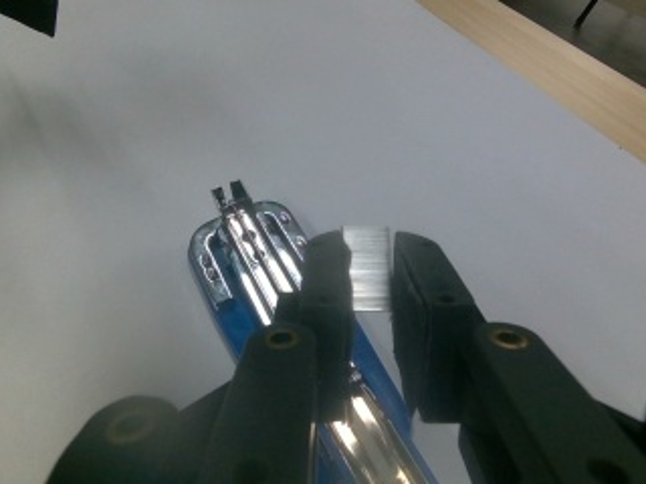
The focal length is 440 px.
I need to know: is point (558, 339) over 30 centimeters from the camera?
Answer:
no
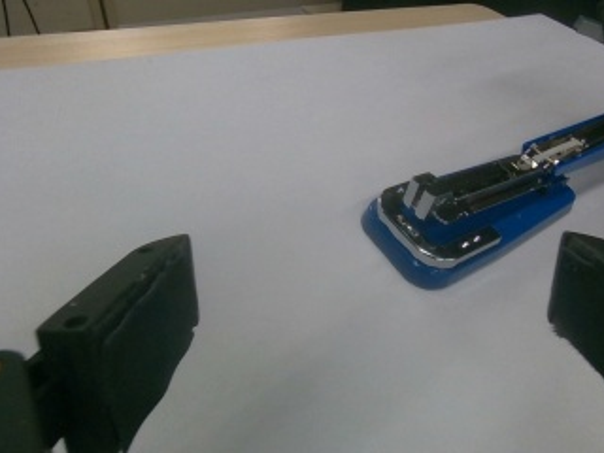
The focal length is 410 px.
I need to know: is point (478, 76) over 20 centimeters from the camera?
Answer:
yes
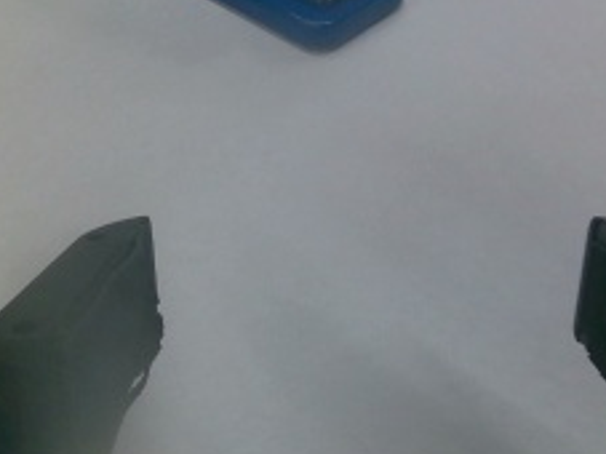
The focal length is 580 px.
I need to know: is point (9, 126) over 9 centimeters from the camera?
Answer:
yes
